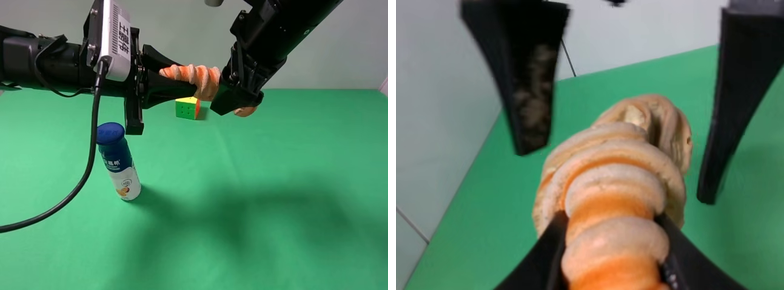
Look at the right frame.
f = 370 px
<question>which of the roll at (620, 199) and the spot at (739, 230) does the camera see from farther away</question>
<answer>The spot at (739, 230).</answer>
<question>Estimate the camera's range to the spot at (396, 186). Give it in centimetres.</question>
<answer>49.2 centimetres.</answer>
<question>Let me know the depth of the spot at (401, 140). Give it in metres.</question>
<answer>0.513 metres.</answer>
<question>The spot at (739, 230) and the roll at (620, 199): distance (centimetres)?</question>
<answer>28.6 centimetres.</answer>
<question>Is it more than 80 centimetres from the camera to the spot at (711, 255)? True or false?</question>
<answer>False.</answer>
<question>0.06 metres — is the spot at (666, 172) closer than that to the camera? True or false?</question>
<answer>False.</answer>
